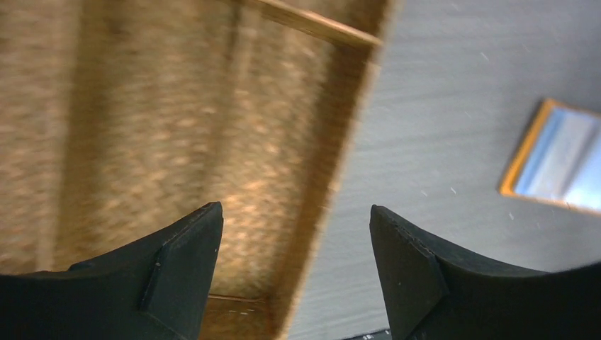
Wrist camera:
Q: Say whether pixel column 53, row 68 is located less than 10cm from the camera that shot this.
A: nope
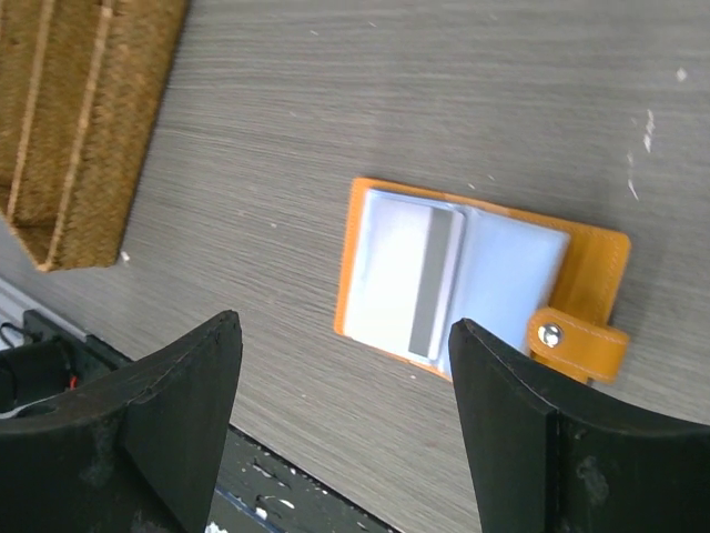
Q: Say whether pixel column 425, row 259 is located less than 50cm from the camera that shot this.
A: yep
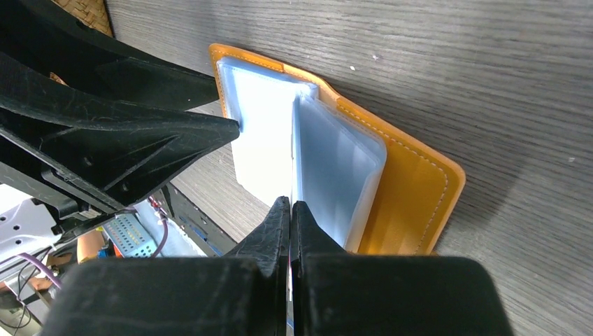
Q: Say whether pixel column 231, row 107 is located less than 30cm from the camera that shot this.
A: yep
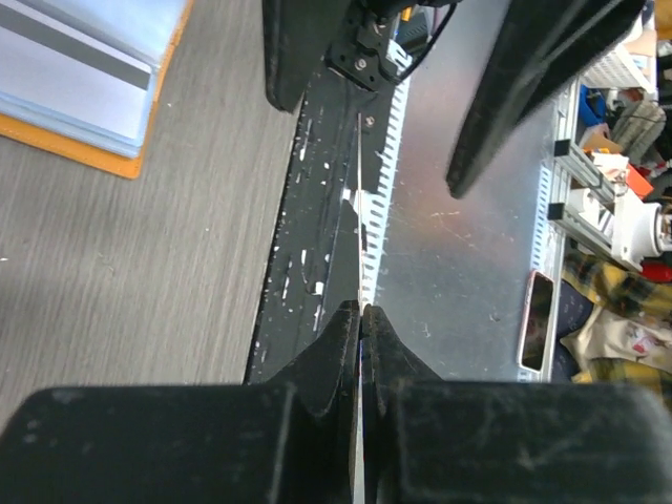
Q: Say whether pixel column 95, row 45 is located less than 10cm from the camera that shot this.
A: nope
